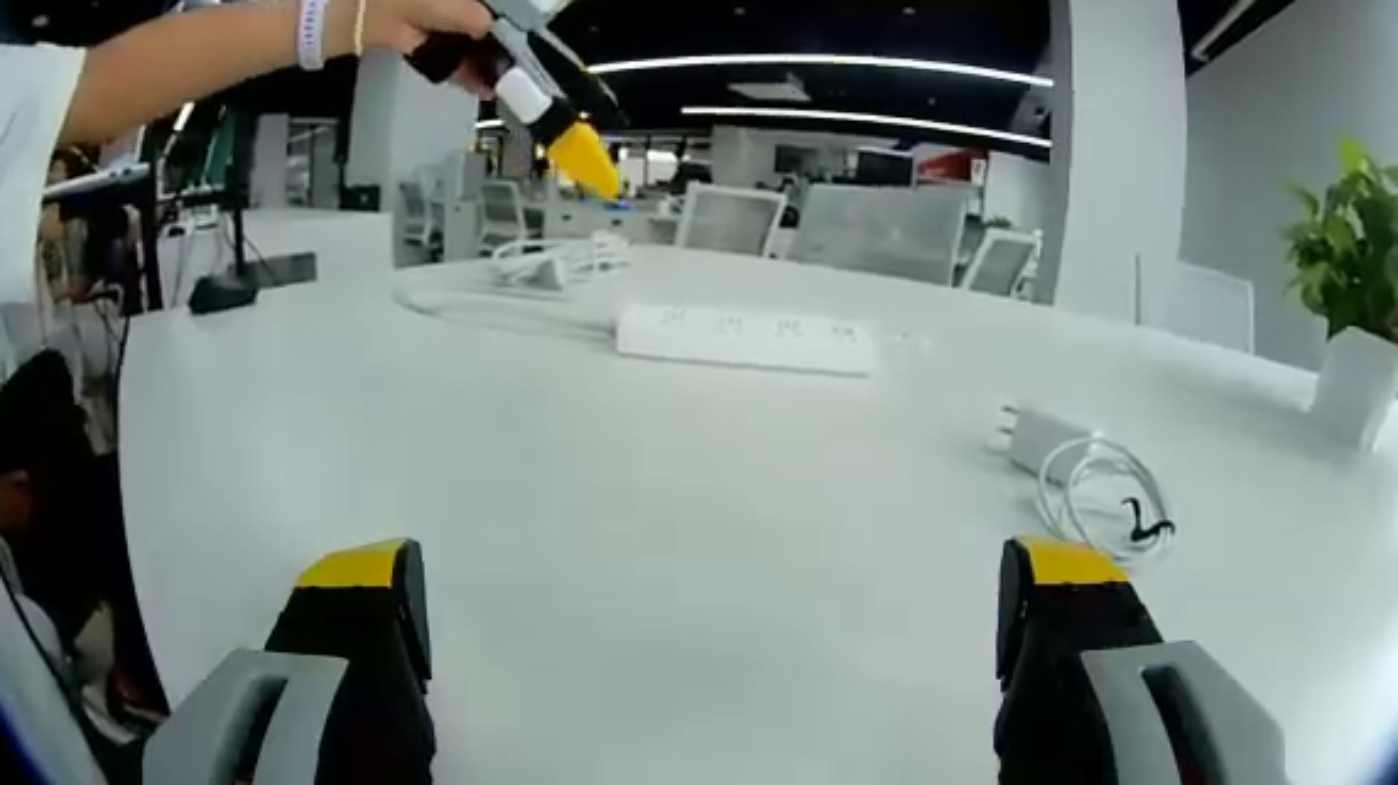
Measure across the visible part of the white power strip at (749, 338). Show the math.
Actual size ≈ 19.7 cm
Edge pixels: (619, 327), (873, 349)
Apparent size = √((873 − 619)² + (349 − 327)²) = 255 px
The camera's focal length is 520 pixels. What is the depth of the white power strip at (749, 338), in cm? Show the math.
Depth = focal length × actual size ÷ apparent size = 520 × 19.7 ÷ 255 = 40.2 cm
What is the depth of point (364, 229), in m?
1.778
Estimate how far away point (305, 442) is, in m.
0.196
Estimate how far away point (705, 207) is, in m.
1.981
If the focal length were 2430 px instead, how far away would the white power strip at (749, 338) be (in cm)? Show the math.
Depth = focal length × actual size ÷ apparent size = 2430 × 19.7 ÷ 255 = 187.7 cm
